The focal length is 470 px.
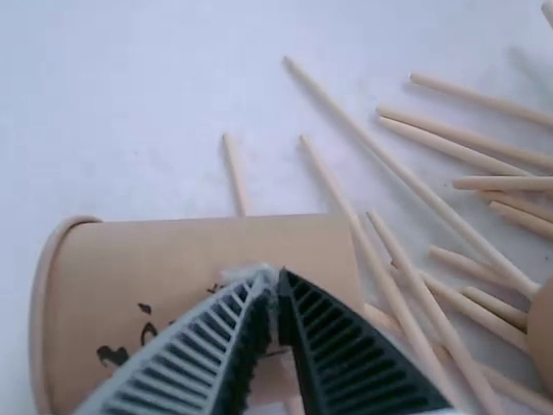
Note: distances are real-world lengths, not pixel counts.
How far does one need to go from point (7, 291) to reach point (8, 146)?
66 mm

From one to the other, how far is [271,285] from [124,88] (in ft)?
0.440

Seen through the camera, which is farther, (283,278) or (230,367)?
(283,278)

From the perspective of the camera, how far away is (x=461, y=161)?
17.8 centimetres

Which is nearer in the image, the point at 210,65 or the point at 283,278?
the point at 283,278

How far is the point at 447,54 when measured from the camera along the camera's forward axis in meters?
0.198

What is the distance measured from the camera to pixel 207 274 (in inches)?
4.96

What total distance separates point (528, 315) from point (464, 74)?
0.101 m

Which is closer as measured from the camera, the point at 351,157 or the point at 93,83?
the point at 351,157

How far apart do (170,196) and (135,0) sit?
0.112 m

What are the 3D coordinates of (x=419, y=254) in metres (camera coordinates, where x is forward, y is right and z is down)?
(0.168, 0.051, 0.017)

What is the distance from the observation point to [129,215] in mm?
192

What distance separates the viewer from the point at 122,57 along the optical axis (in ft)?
0.730

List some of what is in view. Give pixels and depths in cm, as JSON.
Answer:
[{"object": "paper cup", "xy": [172, 259], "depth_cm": 12.7}]

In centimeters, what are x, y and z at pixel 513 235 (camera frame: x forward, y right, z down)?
(16.5, 8.3, 1.0)

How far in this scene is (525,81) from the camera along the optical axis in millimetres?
188

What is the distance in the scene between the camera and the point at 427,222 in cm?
17.2

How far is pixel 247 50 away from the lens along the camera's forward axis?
0.702 feet
